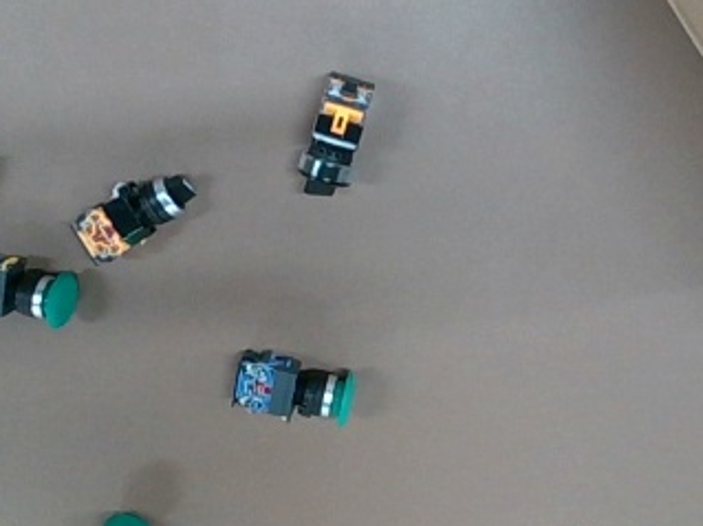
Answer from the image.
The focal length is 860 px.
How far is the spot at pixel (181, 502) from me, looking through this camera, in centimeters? Around 62.5cm.
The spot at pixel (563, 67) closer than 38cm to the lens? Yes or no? No.
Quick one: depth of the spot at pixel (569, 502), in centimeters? Around 61.4cm.
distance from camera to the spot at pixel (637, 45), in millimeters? Around 531mm.
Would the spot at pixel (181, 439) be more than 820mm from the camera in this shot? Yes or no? No.
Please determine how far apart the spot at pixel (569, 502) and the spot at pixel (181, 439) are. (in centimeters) Around 28.1cm.
